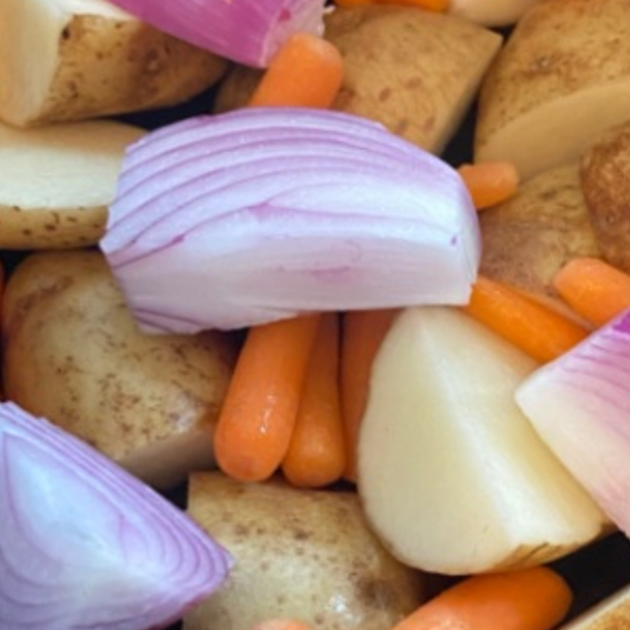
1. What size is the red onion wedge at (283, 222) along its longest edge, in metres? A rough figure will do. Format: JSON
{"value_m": 0.06}
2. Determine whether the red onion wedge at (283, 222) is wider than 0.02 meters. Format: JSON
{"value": true}
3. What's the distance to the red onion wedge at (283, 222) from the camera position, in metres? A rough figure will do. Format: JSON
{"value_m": 0.37}
